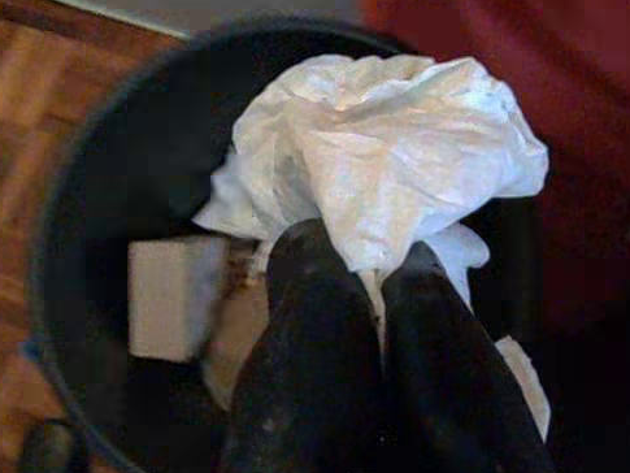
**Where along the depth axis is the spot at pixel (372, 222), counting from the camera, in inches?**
It's 3.0 inches away.

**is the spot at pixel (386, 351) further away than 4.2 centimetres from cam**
yes

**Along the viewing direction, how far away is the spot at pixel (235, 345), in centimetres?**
I'd estimate 40.1 centimetres.

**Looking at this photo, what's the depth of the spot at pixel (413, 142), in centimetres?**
Estimated at 8.6 centimetres.

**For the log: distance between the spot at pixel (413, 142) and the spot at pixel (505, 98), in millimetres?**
That's roughly 37 millimetres.

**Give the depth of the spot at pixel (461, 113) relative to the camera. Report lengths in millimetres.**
It's 97 millimetres away.

